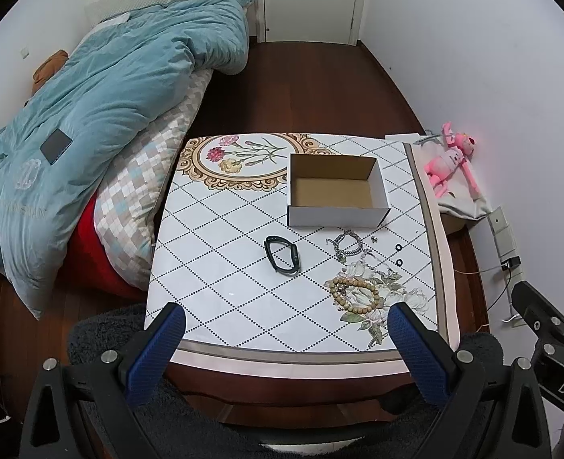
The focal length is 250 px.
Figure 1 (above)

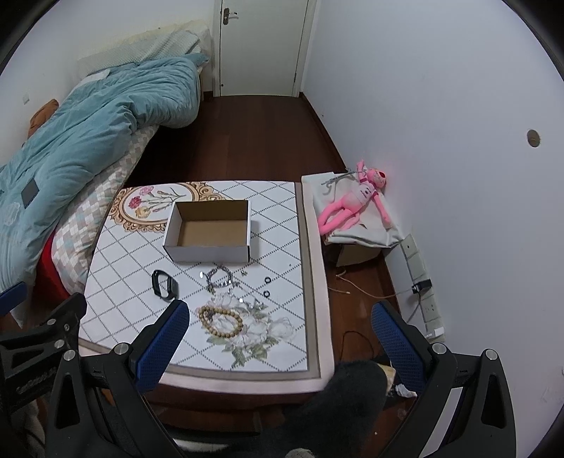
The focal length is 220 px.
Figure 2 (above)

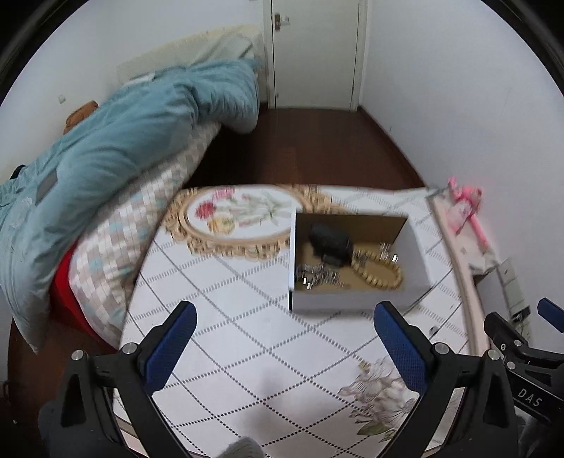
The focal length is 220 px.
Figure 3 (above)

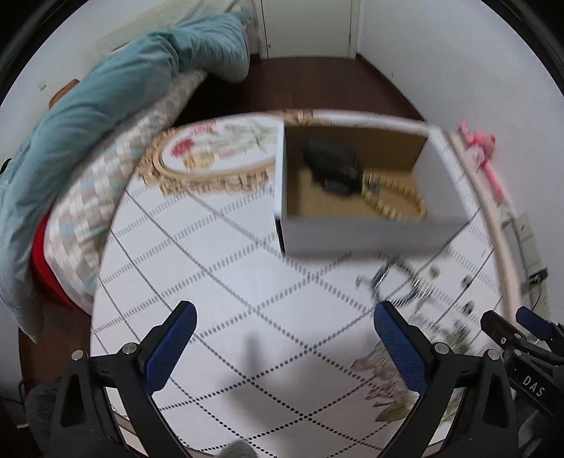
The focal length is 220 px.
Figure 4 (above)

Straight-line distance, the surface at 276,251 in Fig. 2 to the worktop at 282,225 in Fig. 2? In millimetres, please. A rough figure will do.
75 mm
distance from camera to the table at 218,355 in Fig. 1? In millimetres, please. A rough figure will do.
353 mm
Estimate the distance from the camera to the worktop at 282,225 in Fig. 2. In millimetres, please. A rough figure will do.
535 mm
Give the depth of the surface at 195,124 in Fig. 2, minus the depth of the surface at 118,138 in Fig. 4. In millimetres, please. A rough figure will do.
1221 mm
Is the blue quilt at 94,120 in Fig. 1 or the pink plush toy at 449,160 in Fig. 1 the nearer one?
the blue quilt
